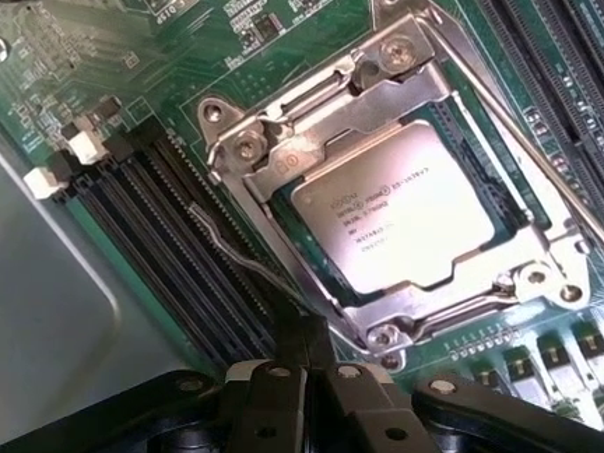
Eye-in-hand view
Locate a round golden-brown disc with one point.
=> no round golden-brown disc visible
At which pixel can you see a thin locking lever, and how far away, in centimeters?
=> x=227, y=250, 16.8 cm
Point to a chip.
=> x=401, y=206
